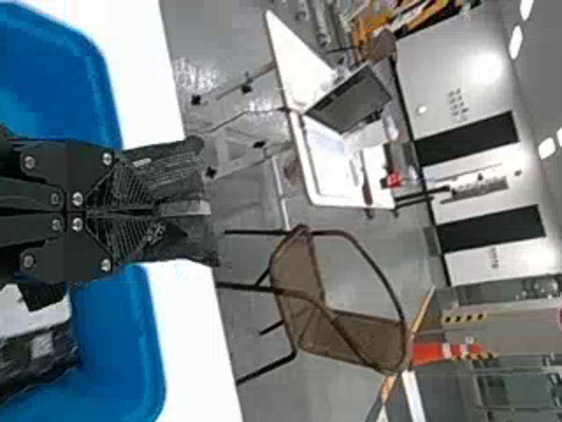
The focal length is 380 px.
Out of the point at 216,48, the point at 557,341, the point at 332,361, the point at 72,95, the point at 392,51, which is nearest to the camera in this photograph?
the point at 72,95

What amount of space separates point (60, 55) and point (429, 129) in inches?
330.36

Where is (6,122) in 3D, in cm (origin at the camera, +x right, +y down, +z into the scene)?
(-23.1, -7.5, 31.2)

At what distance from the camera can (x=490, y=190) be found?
763.3 cm

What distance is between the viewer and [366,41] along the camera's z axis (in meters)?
5.815

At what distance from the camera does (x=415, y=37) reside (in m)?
7.801

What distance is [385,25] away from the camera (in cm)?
586.9

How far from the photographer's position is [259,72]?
123.7 cm

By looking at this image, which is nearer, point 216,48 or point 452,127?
point 216,48

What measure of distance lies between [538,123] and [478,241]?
2.462 meters

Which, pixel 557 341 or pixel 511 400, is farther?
pixel 511 400

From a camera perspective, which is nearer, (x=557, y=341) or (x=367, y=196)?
(x=367, y=196)

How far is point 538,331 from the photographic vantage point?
4.931 m

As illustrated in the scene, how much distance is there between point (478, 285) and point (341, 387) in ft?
20.928

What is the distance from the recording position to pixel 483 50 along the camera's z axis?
7.339 metres

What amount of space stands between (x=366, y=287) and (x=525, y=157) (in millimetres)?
5385

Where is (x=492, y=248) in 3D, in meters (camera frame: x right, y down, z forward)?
(4.263, 0.762, 7.753)

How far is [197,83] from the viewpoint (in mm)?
2006

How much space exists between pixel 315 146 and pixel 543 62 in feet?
21.523

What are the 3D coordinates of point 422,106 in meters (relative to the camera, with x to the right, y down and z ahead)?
(2.905, -2.156, 7.888)

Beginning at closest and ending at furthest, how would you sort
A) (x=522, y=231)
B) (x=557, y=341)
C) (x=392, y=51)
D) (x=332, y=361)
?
(x=332, y=361) < (x=392, y=51) < (x=557, y=341) < (x=522, y=231)

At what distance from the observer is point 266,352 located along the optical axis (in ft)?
6.481

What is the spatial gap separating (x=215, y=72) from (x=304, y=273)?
1.310 metres
